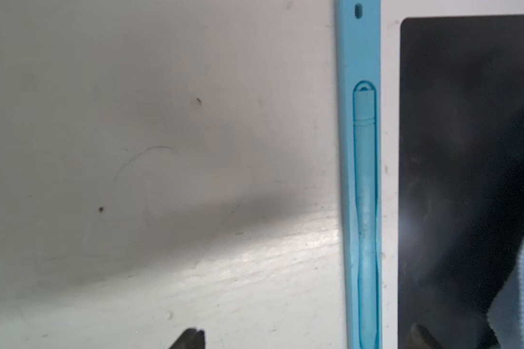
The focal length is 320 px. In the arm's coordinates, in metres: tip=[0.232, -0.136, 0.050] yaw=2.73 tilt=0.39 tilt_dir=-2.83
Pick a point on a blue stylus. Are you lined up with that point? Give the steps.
Blue stylus: at (365, 225)
Where the gripper would land: (276, 268)
Offset right in the picture ≈ 0.039 m
Offset up in the picture ≈ 0.013 m
Picture right, in the arm's axes = (cos(yaw), sin(yaw)) = (cos(2.73), sin(2.73)) = (-0.916, 0.400)
Picture up, in the arm's axes = (-sin(yaw), cos(yaw)) = (-0.400, -0.916)
Move = offset right × picture right + offset up × picture up = 0.039 × (-0.916, 0.400) + 0.013 × (-0.400, -0.916) = (-0.041, 0.004) m
Goal = tip + move = (0.232, -0.136) + (-0.041, 0.004) = (0.191, -0.132) m
Distance to move = √((-0.041)² + 0.004²) = 0.041 m
Lined up (within 0.02 m)? 0.041 ≥ 0.02, so no
